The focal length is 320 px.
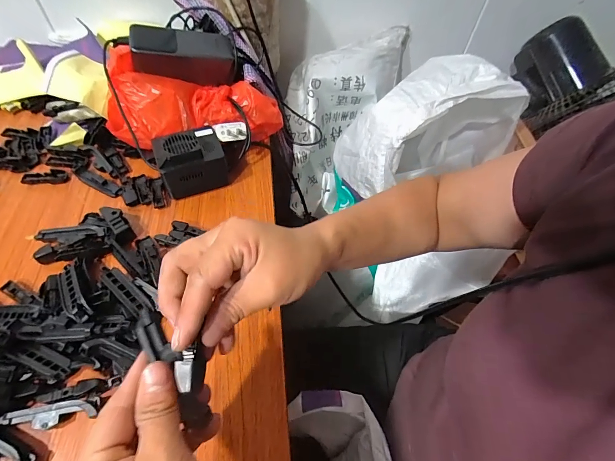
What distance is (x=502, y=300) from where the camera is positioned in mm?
236

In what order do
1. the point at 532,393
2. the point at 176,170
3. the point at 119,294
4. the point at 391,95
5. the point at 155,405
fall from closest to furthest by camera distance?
1. the point at 155,405
2. the point at 532,393
3. the point at 119,294
4. the point at 176,170
5. the point at 391,95

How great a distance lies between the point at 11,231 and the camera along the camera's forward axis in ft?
1.155

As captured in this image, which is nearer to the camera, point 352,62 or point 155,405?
point 155,405

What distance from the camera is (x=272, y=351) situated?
0.292 meters

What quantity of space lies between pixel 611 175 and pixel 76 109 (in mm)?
571

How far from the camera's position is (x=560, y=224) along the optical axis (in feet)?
0.692

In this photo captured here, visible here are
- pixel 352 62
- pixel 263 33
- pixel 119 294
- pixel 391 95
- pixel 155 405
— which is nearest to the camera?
pixel 155 405

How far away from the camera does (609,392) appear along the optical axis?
16.3 centimetres

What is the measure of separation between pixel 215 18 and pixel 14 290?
1.425ft

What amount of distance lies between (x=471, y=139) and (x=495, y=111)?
4.06 inches

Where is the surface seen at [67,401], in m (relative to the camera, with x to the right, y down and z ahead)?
(-0.188, 0.134, 0.239)

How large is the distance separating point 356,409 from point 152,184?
37.8 centimetres

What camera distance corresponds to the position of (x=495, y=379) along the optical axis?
215mm

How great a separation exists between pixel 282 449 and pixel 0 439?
0.687ft

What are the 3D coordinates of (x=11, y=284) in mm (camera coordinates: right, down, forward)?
(-300, 55, 307)

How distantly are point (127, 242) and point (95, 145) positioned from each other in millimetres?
175

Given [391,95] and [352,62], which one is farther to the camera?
[352,62]

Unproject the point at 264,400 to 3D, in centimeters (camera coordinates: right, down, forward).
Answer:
(-3.7, 14.6, 27.0)

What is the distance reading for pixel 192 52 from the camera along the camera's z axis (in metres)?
0.417

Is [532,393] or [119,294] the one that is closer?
[532,393]

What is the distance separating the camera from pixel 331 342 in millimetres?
479

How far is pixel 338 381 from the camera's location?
44.5 centimetres
